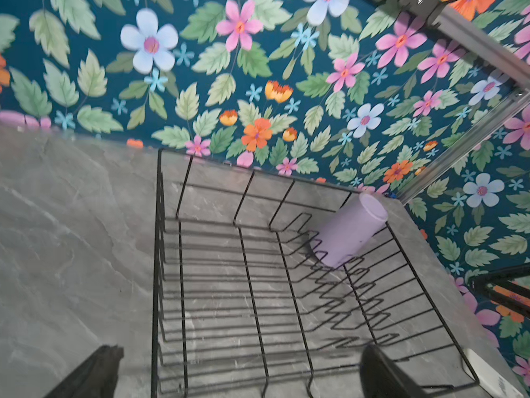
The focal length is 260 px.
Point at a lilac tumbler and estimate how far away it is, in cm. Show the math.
Location: (359, 218)
Edges: (319, 259), (378, 200)
Size in pixels = √((378 - 319)² + (259 - 200)²) = 83 px
Real size ≈ 14.3 cm
Depth = focal length · real size / size in pixels = 260 · 14.3 / 83 = 44.8 cm
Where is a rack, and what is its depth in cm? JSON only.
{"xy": [267, 322], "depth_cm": 42.0}
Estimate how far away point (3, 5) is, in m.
0.36
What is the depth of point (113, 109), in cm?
49.9
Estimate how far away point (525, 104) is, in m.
0.65
